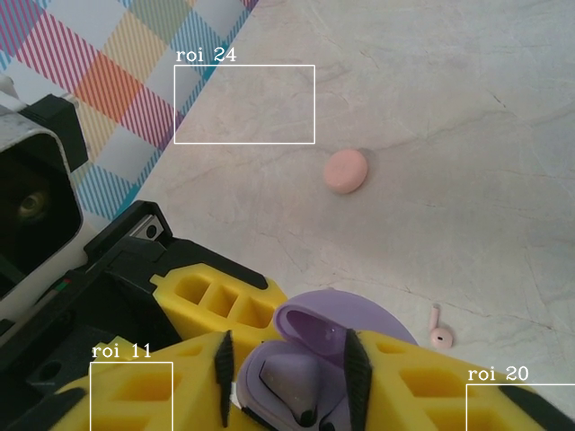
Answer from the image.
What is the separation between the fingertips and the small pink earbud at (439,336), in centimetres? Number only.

21.5

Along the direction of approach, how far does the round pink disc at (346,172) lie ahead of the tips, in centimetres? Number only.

28.2

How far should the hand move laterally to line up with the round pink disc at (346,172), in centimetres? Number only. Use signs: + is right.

+6.3

